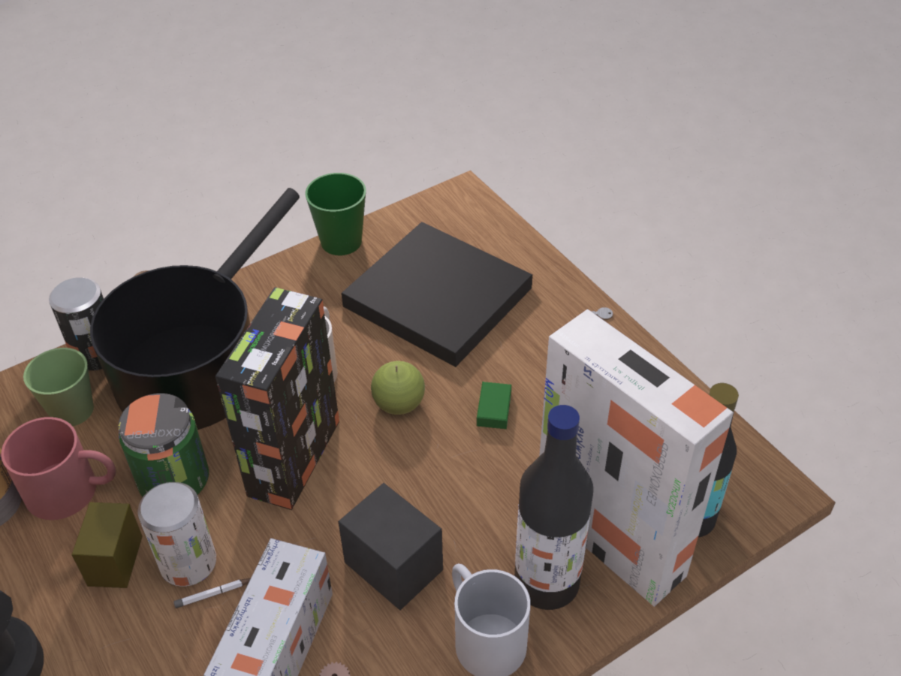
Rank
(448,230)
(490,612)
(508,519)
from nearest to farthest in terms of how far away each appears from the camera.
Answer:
(490,612) < (508,519) < (448,230)

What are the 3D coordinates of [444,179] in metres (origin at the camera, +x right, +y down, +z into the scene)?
(-0.017, -0.467, 3.171)

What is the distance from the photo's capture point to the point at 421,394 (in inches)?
54.72

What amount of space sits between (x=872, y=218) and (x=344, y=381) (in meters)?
2.103

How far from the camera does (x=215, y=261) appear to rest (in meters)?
2.941

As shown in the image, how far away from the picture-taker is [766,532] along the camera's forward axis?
1284mm

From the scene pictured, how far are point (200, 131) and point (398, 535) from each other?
96.14 inches

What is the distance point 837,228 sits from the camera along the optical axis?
9.846 feet

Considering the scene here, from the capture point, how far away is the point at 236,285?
1421mm

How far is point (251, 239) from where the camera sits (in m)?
1.466

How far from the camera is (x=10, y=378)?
1467 mm

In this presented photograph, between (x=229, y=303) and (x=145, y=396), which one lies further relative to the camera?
(x=229, y=303)

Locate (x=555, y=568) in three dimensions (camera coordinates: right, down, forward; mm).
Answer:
(113, 248, 1153)

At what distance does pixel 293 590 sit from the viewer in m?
1.137

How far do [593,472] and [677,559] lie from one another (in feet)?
0.445

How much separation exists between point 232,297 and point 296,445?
277mm

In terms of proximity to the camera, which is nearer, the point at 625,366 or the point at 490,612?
the point at 625,366
